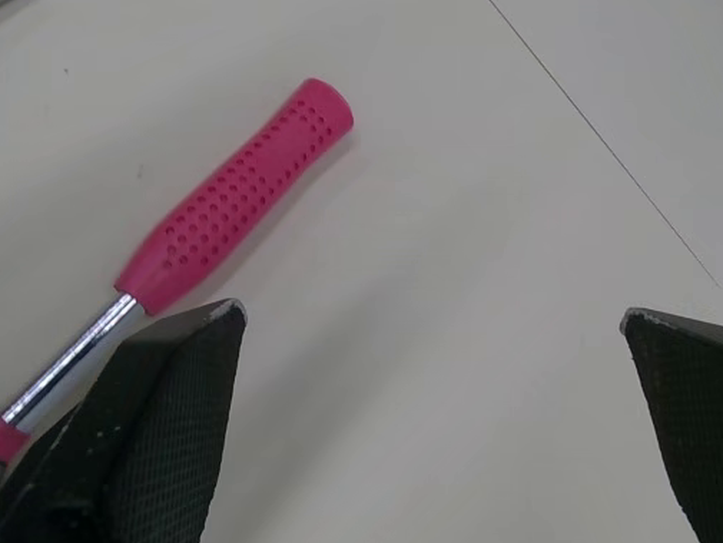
closer one? the surface at <427, 291> / the surface at <148, 394>
[A] the surface at <427, 291>
[B] the surface at <148, 394>
Answer: [B] the surface at <148, 394>
Between the surface at <256, 248> and the surface at <115, 265>, how far is it?
[A] 7.8 centimeters
[B] 4.3 centimeters
Answer: [B] 4.3 centimeters
The surface at <141, 427> from the surface at <365, 305>, distance?
[A] 14.2 centimeters
[B] 25.0 centimeters
[C] 44.0 centimeters
Answer: [A] 14.2 centimeters
How far does the surface at <256, 248> lie from the point of view of this shot?
[A] 88.9 centimeters
[B] 19.1 centimeters
[C] 41.2 centimeters
[D] 192.1 centimeters
Answer: [B] 19.1 centimeters
Using depth, how far is the surface at <148, 394> from the surface at <309, 235>?
[A] 13.7 centimeters
[B] 26.8 centimeters
Answer: [A] 13.7 centimeters
